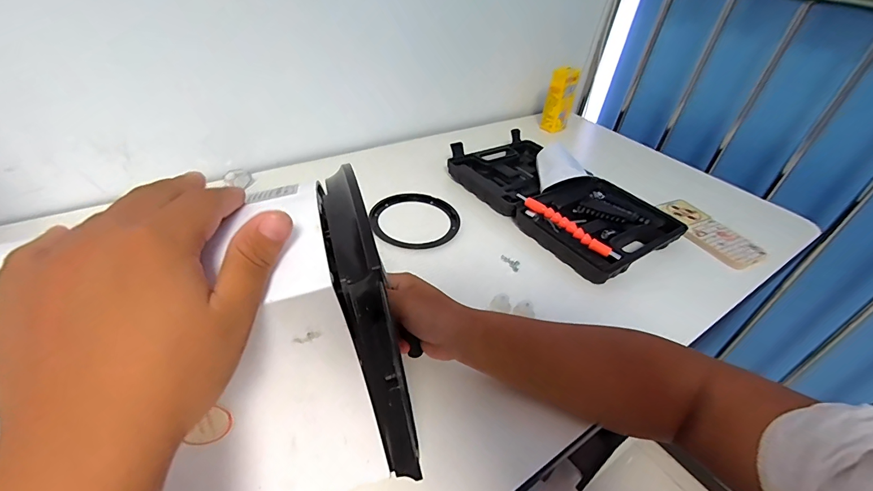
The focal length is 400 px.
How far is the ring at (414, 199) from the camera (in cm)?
59.5
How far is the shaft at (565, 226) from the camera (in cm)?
55.9
